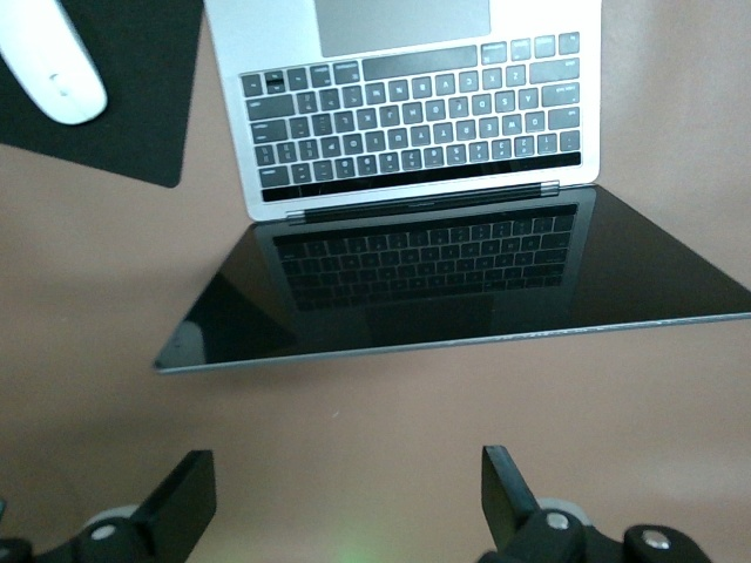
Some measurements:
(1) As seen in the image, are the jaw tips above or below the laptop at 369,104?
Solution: below
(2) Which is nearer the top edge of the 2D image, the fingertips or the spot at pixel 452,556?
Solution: the fingertips
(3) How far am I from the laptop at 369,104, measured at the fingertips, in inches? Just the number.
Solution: 11.6
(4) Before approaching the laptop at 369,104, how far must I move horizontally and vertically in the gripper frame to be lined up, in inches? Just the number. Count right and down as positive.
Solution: [0.1, -7.5]
